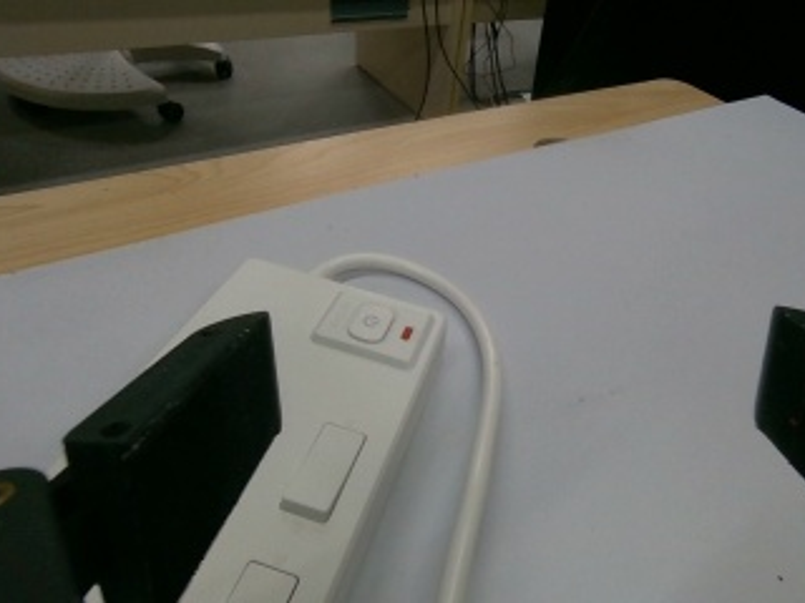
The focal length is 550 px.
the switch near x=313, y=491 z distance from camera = 15.2 cm
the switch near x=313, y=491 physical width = 1.3 cm
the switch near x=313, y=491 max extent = 2.8 cm
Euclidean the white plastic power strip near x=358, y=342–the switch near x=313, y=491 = 5.6 cm
